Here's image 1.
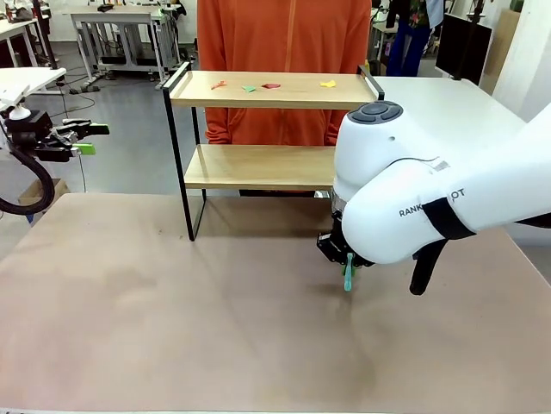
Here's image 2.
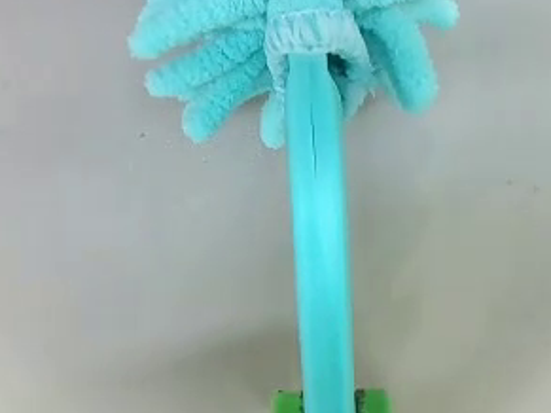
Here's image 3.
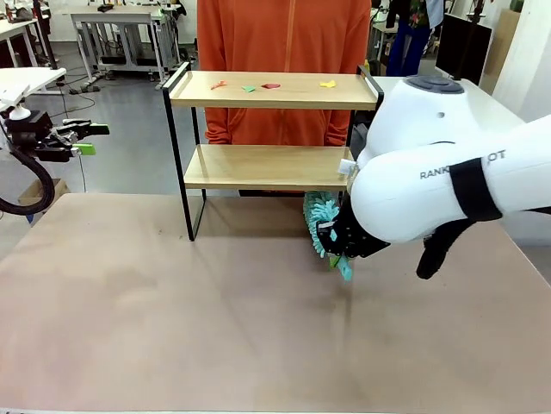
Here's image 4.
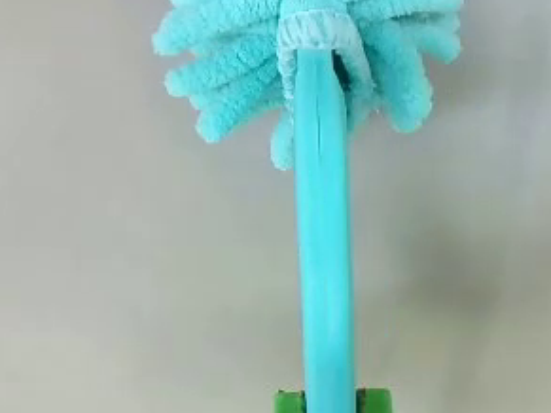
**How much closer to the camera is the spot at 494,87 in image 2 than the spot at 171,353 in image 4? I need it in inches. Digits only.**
3.2

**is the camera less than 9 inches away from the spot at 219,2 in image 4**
Yes.

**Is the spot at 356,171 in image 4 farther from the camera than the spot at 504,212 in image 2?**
Yes.

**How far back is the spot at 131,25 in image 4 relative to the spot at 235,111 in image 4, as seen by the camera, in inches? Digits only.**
4.5

